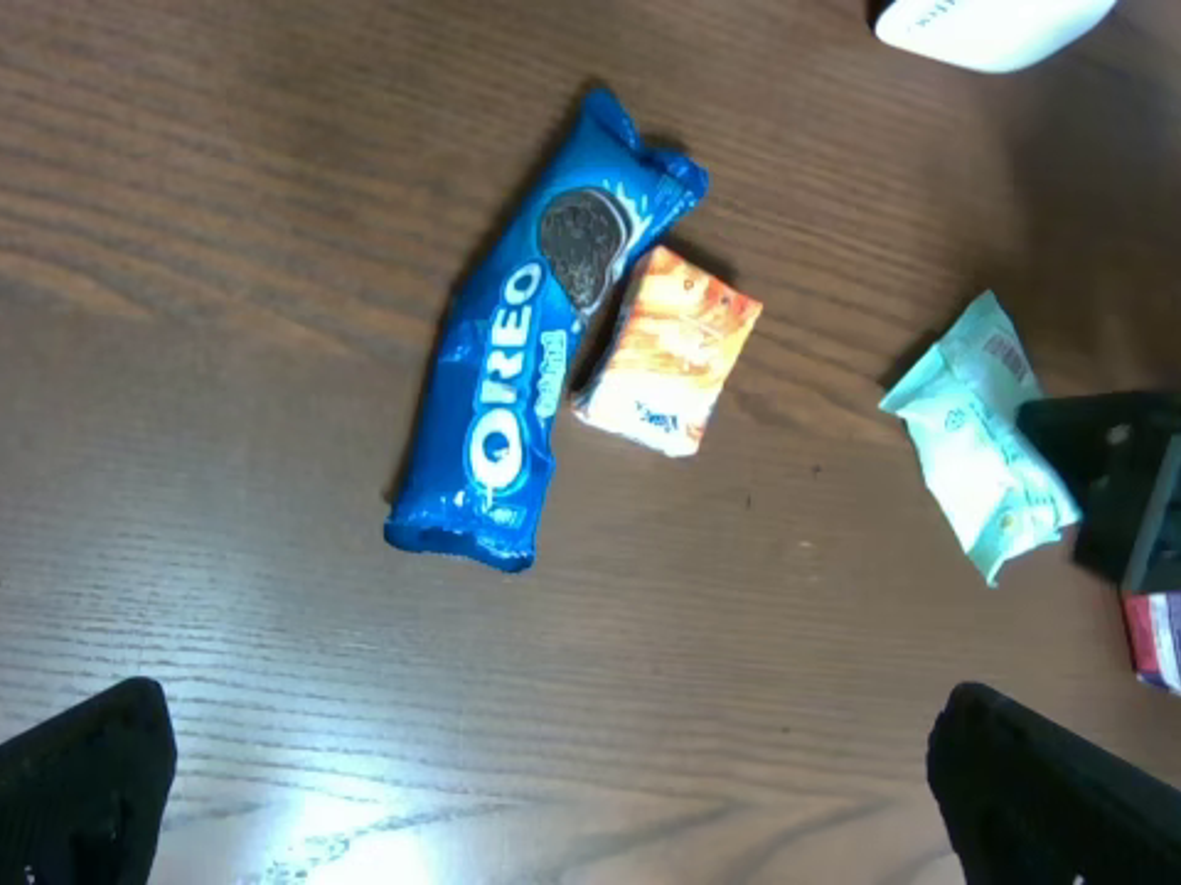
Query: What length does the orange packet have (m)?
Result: 0.07
